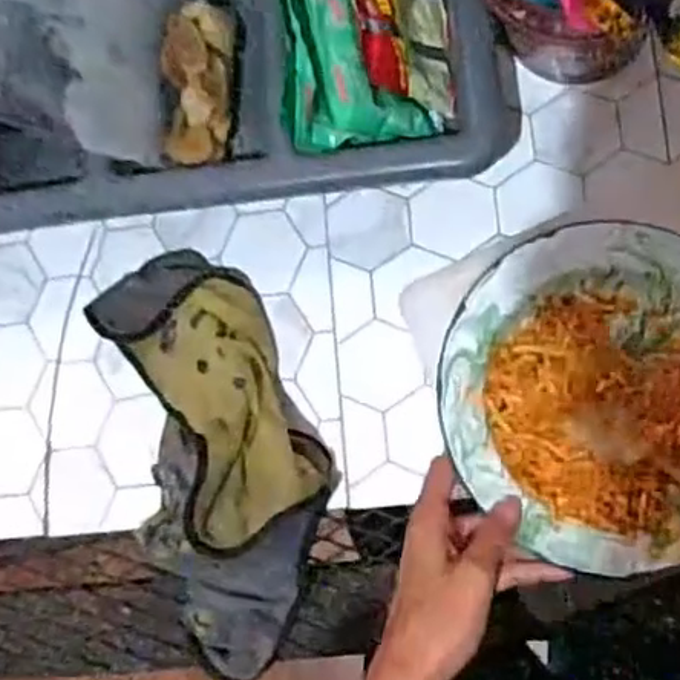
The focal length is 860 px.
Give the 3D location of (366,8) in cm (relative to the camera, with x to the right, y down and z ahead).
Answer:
(1.7, -20.6, 52.9)

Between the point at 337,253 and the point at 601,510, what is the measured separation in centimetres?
26.1

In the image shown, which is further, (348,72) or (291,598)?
(291,598)

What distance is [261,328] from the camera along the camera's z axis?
630 millimetres

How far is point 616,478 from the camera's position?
20.20 inches

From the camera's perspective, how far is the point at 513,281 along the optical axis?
54.7 centimetres

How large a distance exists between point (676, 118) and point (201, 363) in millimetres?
373

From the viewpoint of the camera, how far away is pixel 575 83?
594 millimetres

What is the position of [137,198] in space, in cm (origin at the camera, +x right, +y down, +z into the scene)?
(-12.7, -9.0, 56.5)

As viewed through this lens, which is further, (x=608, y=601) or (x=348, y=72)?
(x=348, y=72)

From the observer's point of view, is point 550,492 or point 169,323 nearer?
point 550,492

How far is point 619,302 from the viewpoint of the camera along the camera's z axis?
0.546 metres

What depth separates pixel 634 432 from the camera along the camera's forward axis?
51.8 centimetres

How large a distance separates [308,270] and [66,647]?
320 mm

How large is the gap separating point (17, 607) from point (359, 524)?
0.260 m

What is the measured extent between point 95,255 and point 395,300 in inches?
9.22

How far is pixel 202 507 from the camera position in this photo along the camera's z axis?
57.7 centimetres

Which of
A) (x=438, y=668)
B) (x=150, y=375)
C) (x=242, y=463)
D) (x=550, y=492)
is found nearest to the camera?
(x=438, y=668)

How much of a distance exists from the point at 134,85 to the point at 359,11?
0.515 feet

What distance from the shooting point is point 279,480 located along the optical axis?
1.893 ft

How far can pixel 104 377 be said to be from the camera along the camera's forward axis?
0.666 metres

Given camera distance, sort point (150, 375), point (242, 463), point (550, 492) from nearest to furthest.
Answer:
point (550, 492) → point (242, 463) → point (150, 375)

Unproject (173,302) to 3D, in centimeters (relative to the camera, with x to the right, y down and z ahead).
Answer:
(-11.6, -2.7, 63.5)
